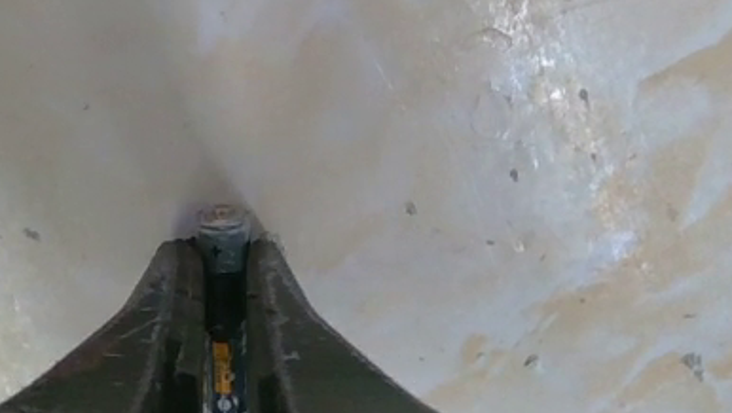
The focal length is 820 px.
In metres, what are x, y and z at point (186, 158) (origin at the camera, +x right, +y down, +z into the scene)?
(-0.032, -0.009, 0.143)

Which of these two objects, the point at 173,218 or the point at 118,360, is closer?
the point at 118,360

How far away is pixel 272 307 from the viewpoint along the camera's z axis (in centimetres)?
10.8

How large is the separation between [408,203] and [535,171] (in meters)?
0.02

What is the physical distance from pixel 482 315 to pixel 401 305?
0.02 metres

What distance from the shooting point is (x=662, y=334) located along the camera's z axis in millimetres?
166

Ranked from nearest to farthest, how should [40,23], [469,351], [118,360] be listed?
[118,360] < [40,23] < [469,351]

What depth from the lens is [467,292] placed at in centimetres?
15.9

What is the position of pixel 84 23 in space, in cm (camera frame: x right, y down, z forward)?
(-4.8, -3.1, 13.3)

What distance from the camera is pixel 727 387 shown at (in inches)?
6.77

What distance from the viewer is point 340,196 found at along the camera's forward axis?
0.15m

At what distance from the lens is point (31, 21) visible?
0.13 m

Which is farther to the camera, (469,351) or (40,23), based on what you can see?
(469,351)

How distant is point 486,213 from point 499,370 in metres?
0.03

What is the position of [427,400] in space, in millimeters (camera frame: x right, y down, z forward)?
(11, 37, 165)

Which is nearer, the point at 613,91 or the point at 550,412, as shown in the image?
the point at 613,91

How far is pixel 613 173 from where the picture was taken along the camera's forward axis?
0.506ft

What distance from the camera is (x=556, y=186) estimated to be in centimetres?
15.4

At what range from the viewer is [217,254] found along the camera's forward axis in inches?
5.76

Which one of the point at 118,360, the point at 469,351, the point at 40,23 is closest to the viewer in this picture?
the point at 118,360

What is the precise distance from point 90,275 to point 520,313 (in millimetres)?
81

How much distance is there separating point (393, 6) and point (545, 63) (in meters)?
0.03

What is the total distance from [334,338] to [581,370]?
0.08 meters
